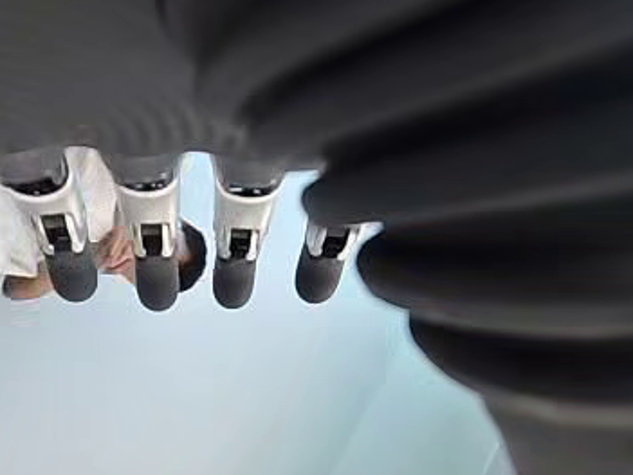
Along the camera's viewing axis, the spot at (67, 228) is 134 millimeters out.
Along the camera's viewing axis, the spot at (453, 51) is 61 millimeters out.
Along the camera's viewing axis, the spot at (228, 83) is 71 millimeters out.
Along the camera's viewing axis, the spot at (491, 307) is 69 millimeters out.
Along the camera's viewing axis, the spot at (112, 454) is 1355 millimeters out.
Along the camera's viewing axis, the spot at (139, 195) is 140 millimeters out.
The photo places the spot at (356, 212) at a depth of 76 millimeters.
